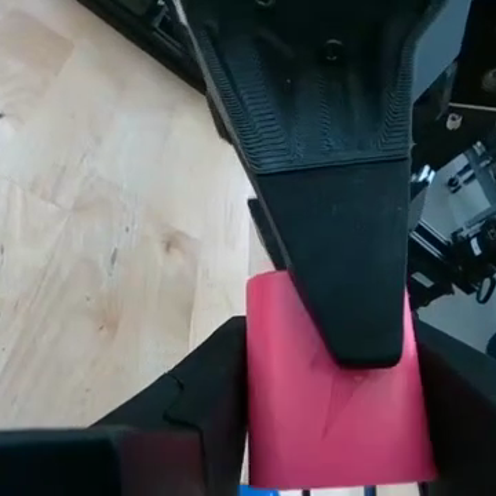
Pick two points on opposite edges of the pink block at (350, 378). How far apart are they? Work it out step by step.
Real span ≈ 3.1 cm
Endpoints: (249, 381), (420, 377)
Span in the image = √((420 − 249)² + (381 − 377)²) = 171 px
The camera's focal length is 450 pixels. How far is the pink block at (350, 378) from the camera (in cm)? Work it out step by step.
Depth = focal length × real span ÷ span in the image = 450 × 3.1 ÷ 171 = 8.2 cm
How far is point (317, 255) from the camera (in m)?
0.08
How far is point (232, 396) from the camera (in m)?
0.08
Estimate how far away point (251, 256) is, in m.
0.38
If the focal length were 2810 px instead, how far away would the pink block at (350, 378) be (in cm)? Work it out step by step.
Depth = focal length × real span ÷ span in the image = 2810 × 3.1 ÷ 171 = 50.9 cm
